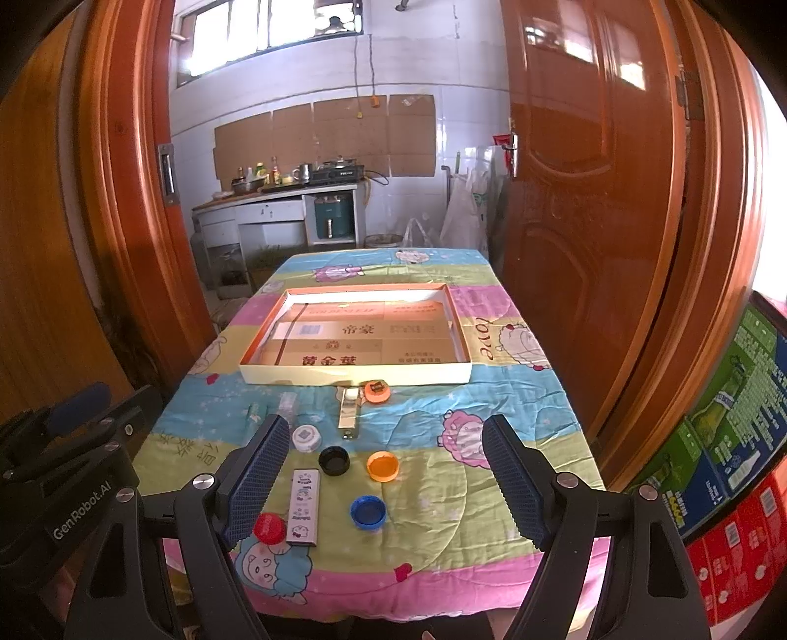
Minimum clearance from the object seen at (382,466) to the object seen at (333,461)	1.9 cm
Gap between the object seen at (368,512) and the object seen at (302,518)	3.0 cm
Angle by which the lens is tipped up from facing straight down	59 degrees
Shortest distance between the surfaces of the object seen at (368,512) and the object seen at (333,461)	3.5 cm
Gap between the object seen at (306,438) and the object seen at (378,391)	7.3 cm
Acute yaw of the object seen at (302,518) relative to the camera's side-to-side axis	85 degrees
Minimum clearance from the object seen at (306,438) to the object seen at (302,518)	3.1 cm
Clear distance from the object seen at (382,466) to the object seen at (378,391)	7.6 cm
